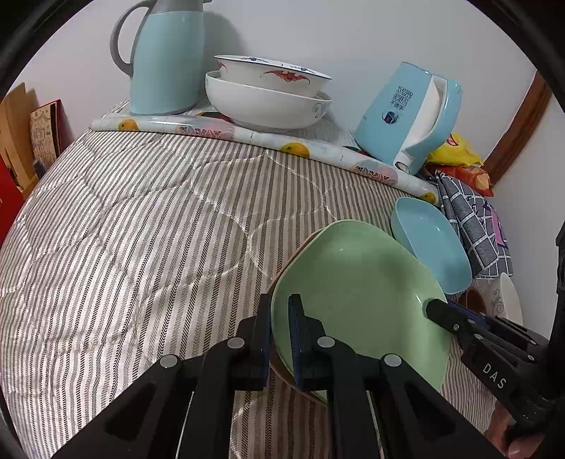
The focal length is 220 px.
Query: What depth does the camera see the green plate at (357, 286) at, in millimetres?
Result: 173mm
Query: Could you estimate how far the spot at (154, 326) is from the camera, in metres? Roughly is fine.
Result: 0.13m
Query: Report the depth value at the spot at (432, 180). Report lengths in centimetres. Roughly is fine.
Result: 33cm
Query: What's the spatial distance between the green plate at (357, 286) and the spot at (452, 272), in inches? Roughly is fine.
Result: 7in
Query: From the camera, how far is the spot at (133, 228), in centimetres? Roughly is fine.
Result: 16cm
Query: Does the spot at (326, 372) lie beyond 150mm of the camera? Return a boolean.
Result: false
